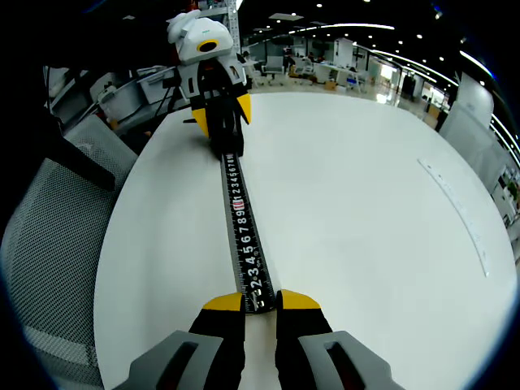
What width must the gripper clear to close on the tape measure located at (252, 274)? About 2.5 cm, judging by the image.
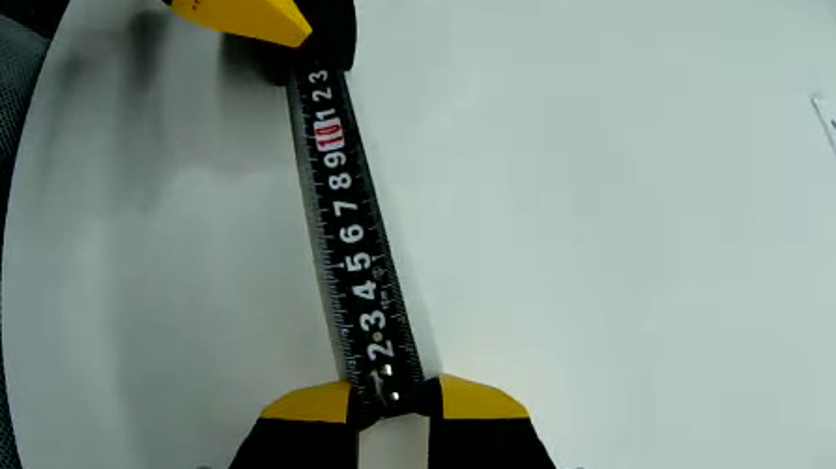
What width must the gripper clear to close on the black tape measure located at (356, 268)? About 2.3 cm, judging by the image.
